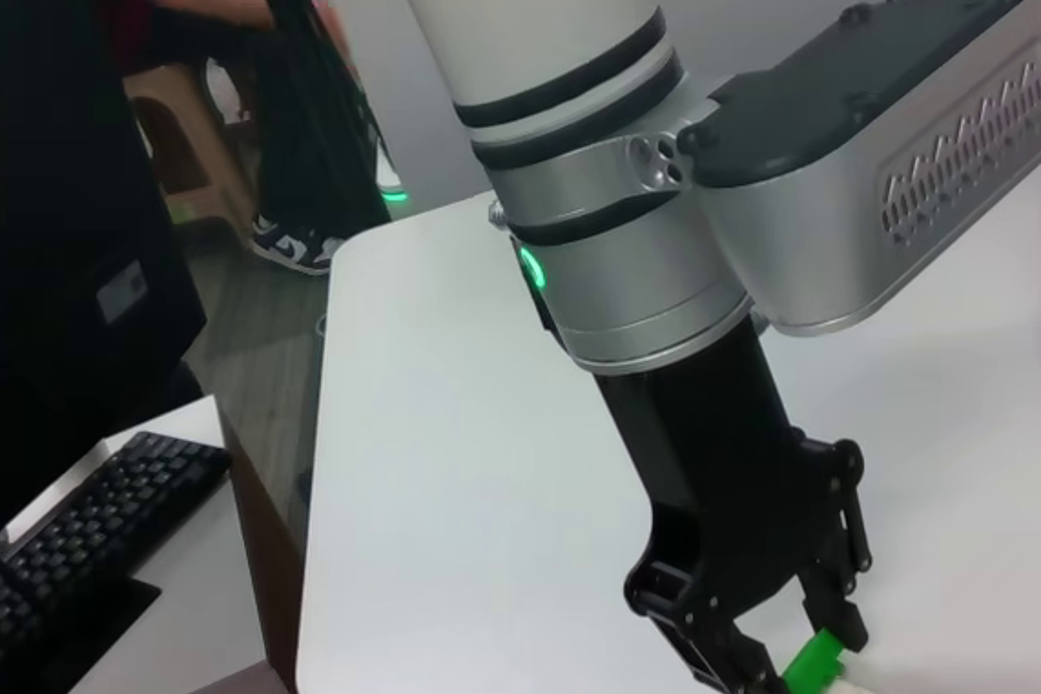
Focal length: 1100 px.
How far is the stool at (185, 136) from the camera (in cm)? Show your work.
True size ~ 34.0 cm
Endpoints: (157, 67), (218, 218)
Size in pixels = sqrt((218 - 157)**2 + (218 - 67)**2) = 163 px
Depth = focal length * true size / size in pixels = 1100 * 34.0 / 163 = 229.4 cm
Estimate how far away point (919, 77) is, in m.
0.224
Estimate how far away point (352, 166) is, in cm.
119.8
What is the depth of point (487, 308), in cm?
63.6
